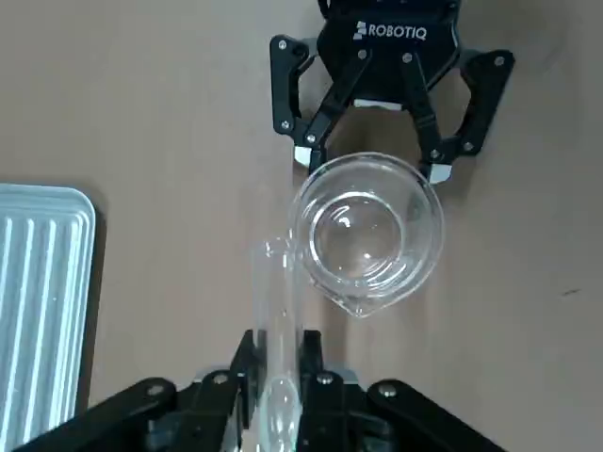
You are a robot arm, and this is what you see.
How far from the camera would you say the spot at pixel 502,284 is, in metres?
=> 0.268 metres.
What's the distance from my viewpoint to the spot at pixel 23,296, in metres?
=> 0.295 metres.
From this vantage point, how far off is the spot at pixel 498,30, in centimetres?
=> 28.2 centimetres.
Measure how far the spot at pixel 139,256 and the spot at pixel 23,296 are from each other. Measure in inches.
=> 4.0 inches.
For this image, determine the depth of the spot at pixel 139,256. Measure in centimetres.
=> 29.3 centimetres.
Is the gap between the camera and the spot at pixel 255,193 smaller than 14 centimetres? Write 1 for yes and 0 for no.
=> 0
